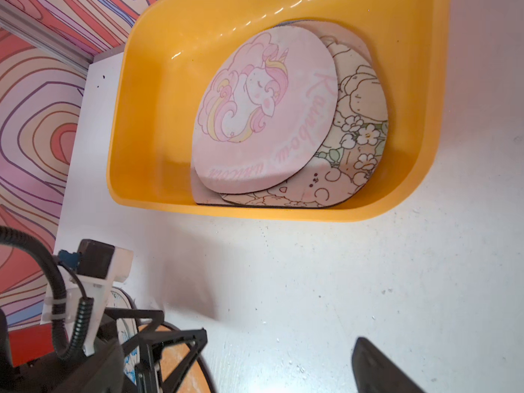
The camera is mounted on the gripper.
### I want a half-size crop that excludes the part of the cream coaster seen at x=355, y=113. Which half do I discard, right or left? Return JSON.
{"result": "right"}

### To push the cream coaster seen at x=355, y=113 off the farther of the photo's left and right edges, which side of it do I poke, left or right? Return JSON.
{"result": "right"}

